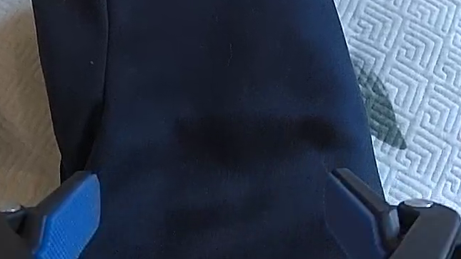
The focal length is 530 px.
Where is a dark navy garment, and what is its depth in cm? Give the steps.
Pixel: (200, 76)
Edge pixels: (52, 119), (354, 74)
Apparent span = √((354 - 52)² + (119 - 74)²) = 305 px
True span ≈ 25.4 cm
Depth = focal length · true span / apparent span = 530 · 25.4 / 305 = 44.1 cm
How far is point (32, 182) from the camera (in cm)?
44.9
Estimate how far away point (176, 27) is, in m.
0.45
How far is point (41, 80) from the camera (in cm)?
49.3
